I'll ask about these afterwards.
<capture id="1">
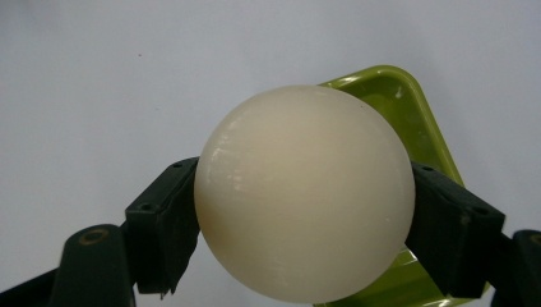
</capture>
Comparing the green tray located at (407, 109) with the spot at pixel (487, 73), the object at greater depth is the spot at pixel (487, 73).
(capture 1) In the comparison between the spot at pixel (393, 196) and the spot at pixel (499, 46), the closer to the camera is the spot at pixel (393, 196).
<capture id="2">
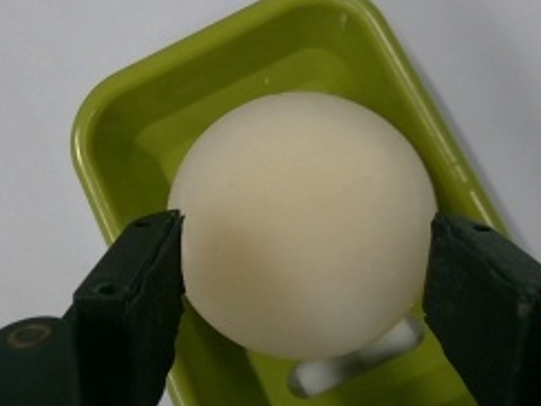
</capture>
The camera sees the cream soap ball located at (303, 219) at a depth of 11 cm.
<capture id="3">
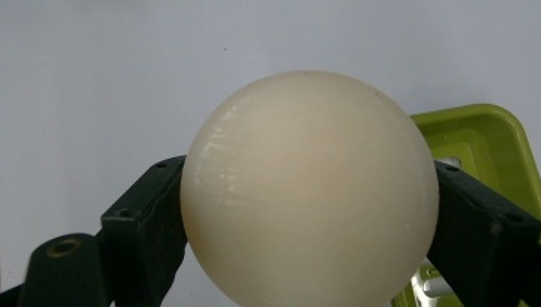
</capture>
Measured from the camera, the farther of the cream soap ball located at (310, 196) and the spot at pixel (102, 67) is the spot at pixel (102, 67).
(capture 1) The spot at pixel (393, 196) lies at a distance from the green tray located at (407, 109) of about 10 cm.
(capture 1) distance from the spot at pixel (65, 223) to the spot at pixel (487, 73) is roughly 30 cm
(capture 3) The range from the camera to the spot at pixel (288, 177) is 7 cm.
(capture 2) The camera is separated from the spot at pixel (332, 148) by 11 cm.
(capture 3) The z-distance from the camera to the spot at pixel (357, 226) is 7 cm.
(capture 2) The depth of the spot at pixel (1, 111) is 17 cm.
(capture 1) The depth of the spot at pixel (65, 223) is 19 cm.
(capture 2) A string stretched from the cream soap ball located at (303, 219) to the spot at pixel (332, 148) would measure 2 cm.
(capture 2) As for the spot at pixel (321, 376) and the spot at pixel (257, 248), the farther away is the spot at pixel (321, 376).
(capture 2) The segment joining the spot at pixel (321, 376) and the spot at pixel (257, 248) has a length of 6 cm.
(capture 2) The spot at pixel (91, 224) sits 16 cm from the camera.
